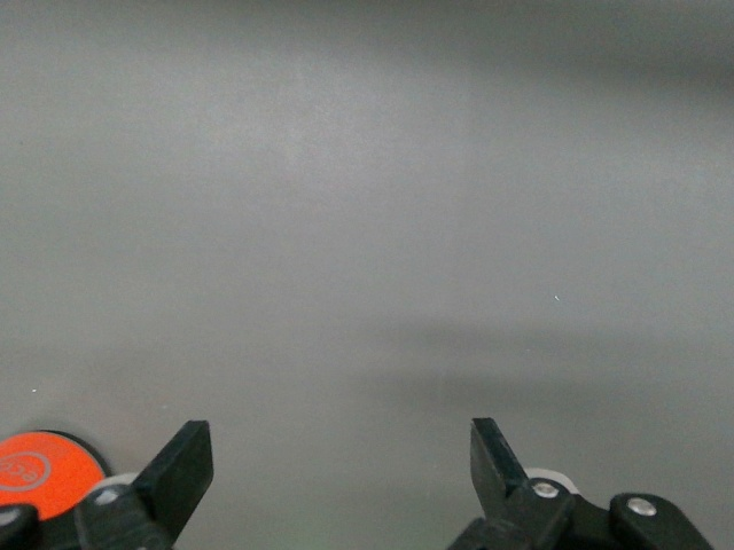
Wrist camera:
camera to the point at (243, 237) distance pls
Approximately 0.573 metres

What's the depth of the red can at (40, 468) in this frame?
Approximately 0.561 metres

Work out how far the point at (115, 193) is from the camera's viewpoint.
Approximately 0.569 metres

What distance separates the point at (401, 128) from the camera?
Approximately 0.545 metres

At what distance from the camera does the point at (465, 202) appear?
Approximately 0.557 metres

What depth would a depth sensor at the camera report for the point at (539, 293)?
Approximately 0.573 metres

